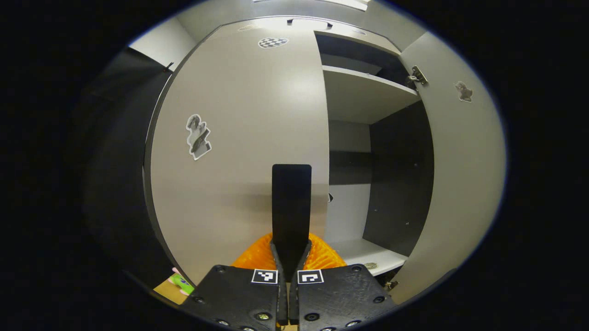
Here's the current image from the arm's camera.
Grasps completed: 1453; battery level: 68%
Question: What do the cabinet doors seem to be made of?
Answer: Smooth laminated board

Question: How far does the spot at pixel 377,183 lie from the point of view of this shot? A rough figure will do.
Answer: The depth is 41 centimetres.

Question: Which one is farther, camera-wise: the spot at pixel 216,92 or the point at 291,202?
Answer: The spot at pixel 216,92, by depth.

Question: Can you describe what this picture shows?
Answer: A fisheye view from a gripper with two square black-and-white markers, holding a flat black object in front of a pale cabinet with one door open, showing mostly empty shelves inside.

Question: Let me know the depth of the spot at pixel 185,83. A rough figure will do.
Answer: Looks like 15 centimetres.

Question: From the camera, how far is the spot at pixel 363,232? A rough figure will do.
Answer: Estimated at 45 centimetres.

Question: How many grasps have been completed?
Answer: 1453 grasps

